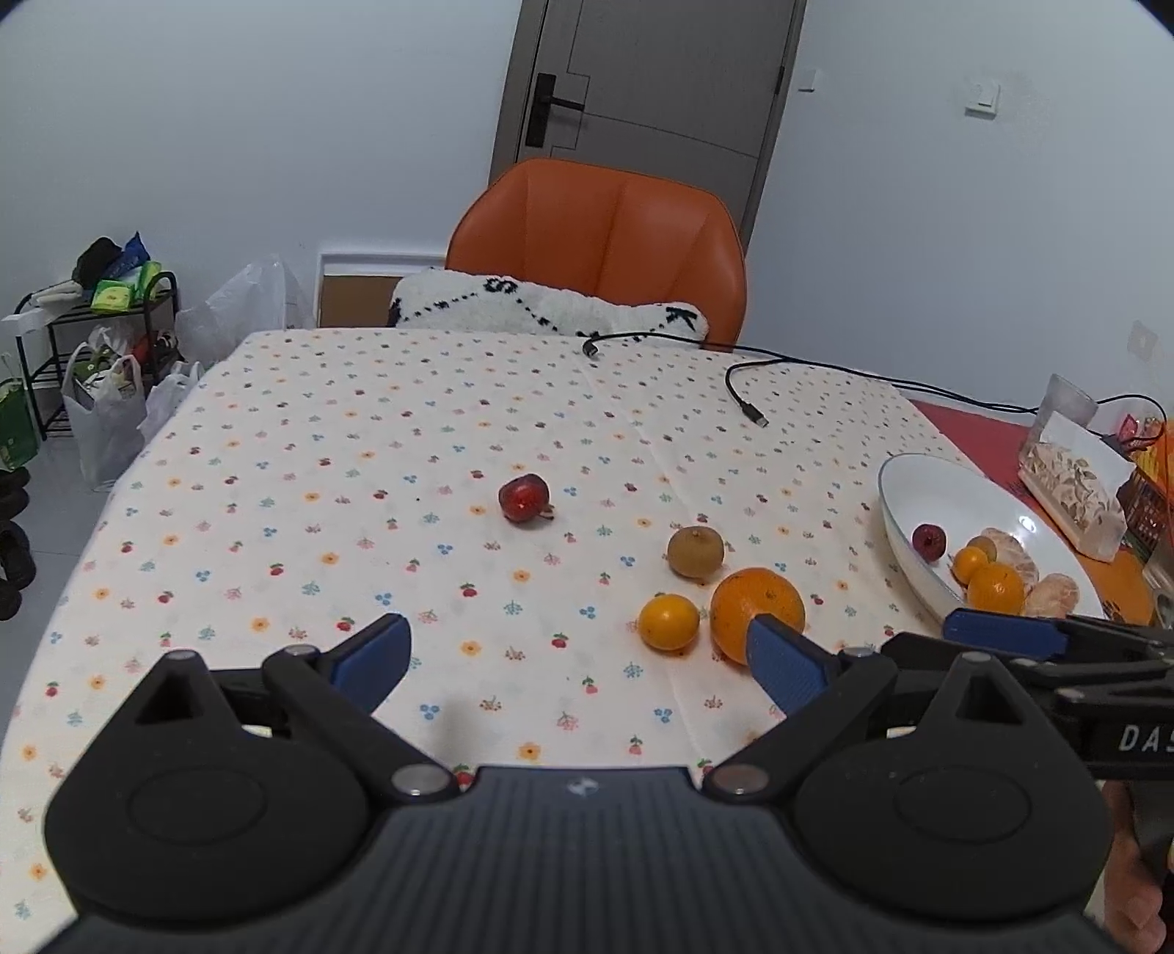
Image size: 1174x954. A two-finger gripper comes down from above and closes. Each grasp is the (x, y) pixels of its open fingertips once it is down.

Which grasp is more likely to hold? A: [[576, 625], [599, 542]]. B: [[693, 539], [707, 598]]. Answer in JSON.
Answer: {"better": "B", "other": "misses"}

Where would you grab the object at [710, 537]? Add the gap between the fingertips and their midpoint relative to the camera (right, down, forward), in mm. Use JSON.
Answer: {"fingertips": [[640, 575], [733, 555]], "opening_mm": 58, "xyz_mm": [54, 37, 268]}

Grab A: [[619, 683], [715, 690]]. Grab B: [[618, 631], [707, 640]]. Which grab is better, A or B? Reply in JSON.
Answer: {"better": "B", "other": "misses"}

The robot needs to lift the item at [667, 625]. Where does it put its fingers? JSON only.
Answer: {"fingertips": [[591, 619], [729, 639]]}

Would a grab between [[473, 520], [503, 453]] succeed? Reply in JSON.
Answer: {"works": false, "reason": "slips"}

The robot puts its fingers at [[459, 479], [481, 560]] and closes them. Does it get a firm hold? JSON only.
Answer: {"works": false, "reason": "misses"}

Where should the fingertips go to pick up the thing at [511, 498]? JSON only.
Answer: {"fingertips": [[478, 510], [566, 511]]}

